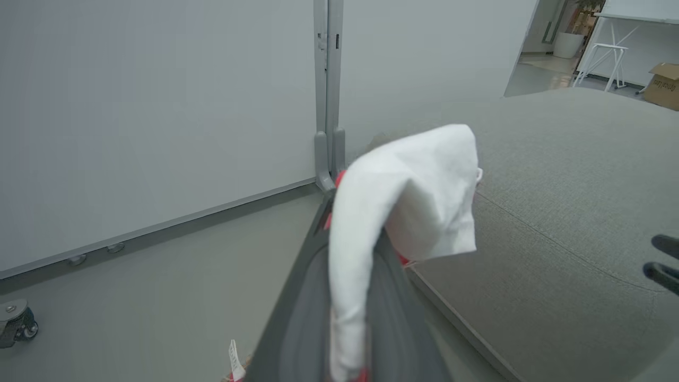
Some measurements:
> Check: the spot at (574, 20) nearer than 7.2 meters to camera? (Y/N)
Y
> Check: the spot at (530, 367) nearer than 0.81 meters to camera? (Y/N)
Y
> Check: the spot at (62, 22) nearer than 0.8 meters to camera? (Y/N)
Y
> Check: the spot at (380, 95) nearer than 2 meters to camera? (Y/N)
Y
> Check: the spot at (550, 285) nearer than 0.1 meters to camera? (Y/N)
N
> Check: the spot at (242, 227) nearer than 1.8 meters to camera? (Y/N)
Y
